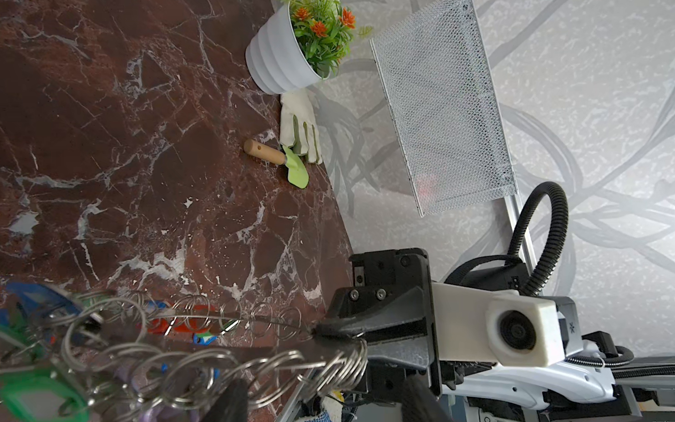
> how far away is the point at (609,194) from the camera in this shot
611 mm.
> How far away from the viewer does the point at (380,389) sit?
222 mm.
> how far away is the point at (609,194) from the point at (380,389)
645 mm.
> Depth reading at the point at (635,31)?
543 mm.
